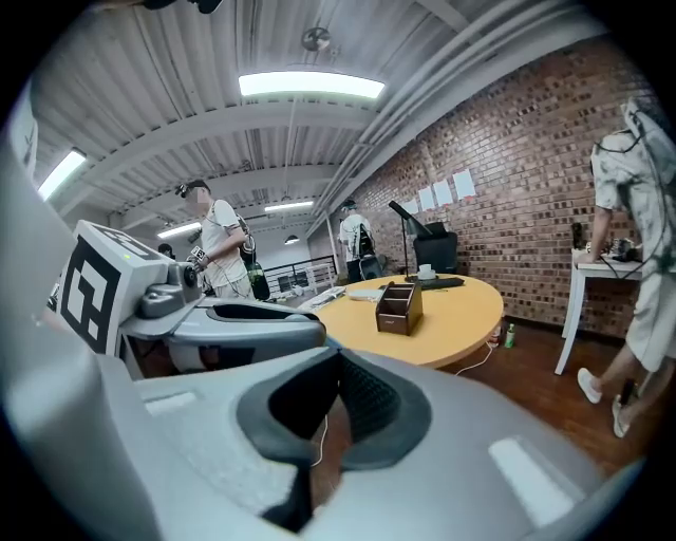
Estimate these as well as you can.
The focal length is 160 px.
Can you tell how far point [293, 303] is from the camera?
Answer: approximately 3795 millimetres
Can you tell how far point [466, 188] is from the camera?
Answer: approximately 1363 millimetres
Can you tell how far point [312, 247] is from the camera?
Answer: approximately 5248 millimetres
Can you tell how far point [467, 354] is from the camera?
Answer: approximately 285 millimetres
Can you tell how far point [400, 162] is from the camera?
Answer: approximately 2095 millimetres
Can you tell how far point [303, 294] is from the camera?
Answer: approximately 4524 millimetres
